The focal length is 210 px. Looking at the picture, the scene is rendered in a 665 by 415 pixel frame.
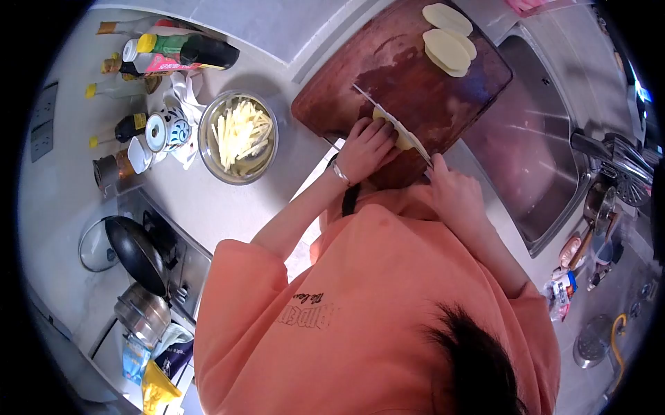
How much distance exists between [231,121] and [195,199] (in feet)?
0.853

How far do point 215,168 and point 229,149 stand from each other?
49mm

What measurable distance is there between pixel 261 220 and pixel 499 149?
709 millimetres

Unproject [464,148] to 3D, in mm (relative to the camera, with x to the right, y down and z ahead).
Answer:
(258, -135, 387)

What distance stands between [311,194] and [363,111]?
0.170 metres

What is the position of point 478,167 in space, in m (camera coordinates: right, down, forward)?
(0.298, -0.098, 0.393)

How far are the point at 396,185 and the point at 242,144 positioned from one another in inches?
12.36

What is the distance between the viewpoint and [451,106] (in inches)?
12.32

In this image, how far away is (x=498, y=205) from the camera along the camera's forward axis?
416mm

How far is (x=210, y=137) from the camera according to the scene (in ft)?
1.199

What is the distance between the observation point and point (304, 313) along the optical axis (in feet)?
0.573

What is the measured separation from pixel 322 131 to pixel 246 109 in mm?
159

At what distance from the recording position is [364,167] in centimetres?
33.2

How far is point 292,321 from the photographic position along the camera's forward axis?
0.562 feet

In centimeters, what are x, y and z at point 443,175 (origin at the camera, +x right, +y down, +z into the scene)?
(12.9, -4.7, 24.8)

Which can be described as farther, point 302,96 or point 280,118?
point 280,118

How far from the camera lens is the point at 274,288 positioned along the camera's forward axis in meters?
0.254

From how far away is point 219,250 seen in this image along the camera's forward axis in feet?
0.955

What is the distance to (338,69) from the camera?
12.04 inches

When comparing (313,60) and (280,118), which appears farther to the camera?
(280,118)
